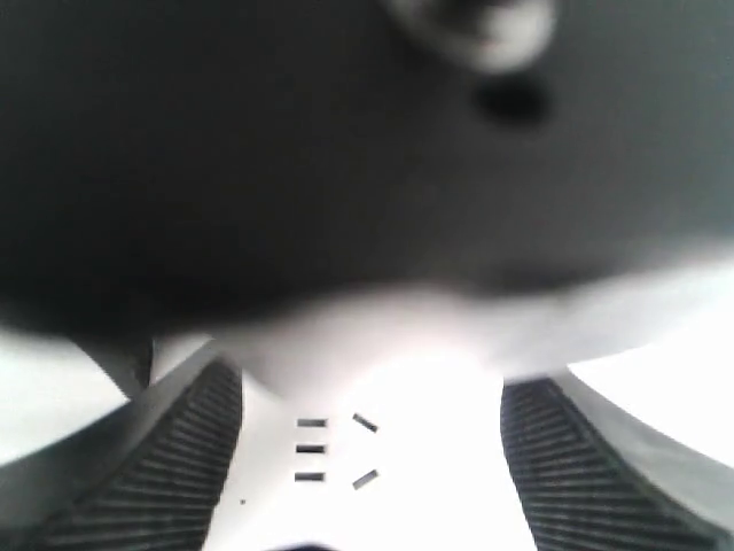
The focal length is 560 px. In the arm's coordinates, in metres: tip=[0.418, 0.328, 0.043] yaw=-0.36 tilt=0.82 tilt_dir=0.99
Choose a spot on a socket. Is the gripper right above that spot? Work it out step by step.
Socket: pixel (332, 450)
Spot straight below the gripper: (340, 433)
Error right in the image ≈ -0.003 m
Error up in the image ≈ -0.004 m
Image right, in the arm's axes = (cos(yaw), sin(yaw)) = (cos(-0.36), sin(-0.36)) = (0.936, -0.352)
Image up, in the arm's axes = (-sin(yaw), cos(yaw)) = (0.352, 0.936)
Move = error right * image right + error up * image up = -0.003 * (0.936, -0.352) + (-0.004) * (0.352, 0.936) = (-0.004, -0.003) m
New position = tip + move = (0.418, 0.328) + (-0.004, -0.003) = (0.414, 0.325) m
Distance to move = sqrt((-0.004)^2 + (-0.003)^2) = 0.005 m
Lined up (within 0.02 m)? 0.005 < 0.02, so yes
